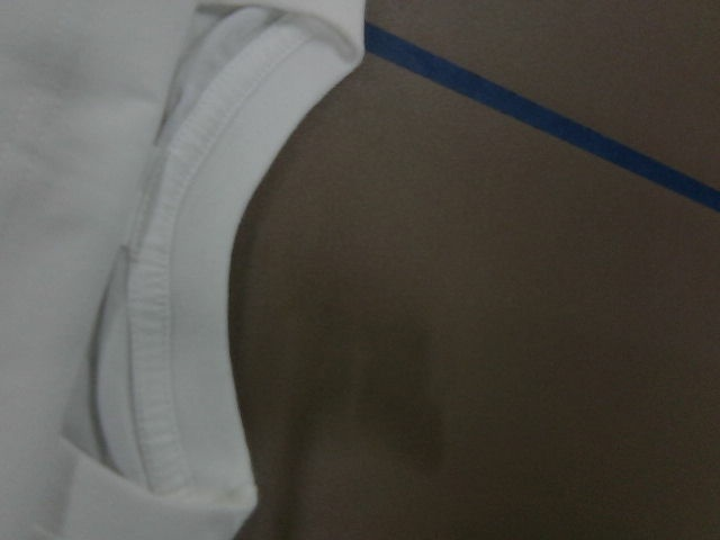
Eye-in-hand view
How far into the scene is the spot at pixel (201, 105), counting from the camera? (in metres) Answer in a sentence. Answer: In camera coordinates, the spot at pixel (201, 105) has a depth of 0.152 m.
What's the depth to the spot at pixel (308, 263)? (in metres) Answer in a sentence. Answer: The spot at pixel (308, 263) lies at roughly 0.166 m from the camera.
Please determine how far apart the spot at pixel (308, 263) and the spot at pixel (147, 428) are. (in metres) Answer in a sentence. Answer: The distance separating the spot at pixel (308, 263) and the spot at pixel (147, 428) is roughly 0.066 m.
